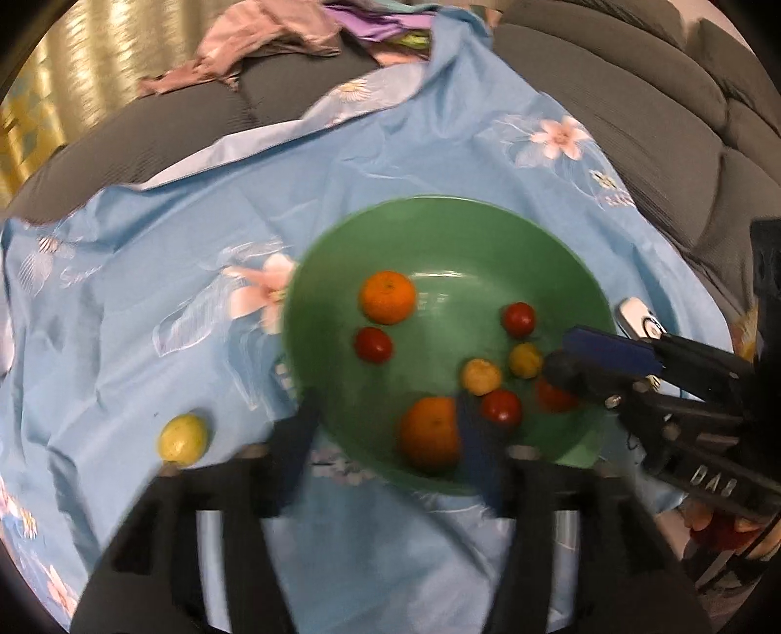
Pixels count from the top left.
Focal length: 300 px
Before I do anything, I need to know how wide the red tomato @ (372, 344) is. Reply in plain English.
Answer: Probably around 2.8cm.
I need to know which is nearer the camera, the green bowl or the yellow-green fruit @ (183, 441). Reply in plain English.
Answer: Looks like the yellow-green fruit.
